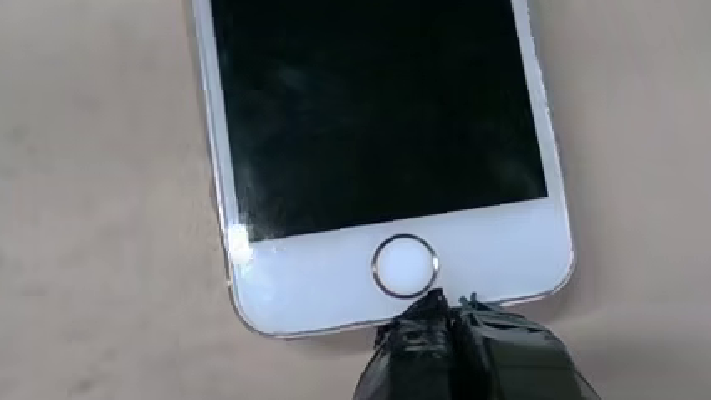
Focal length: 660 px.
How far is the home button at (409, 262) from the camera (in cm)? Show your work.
Physical span ≈ 1.1 cm
Opposite edges: (382, 290), (427, 245)
Apparent span = √((427 − 382)² + (290 − 245)²) = 64 px
Depth = focal length × physical span ÷ apparent span = 660 × 1.1 ÷ 64 = 11.3 cm
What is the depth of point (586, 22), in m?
0.127
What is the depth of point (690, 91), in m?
0.129
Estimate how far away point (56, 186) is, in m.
0.120
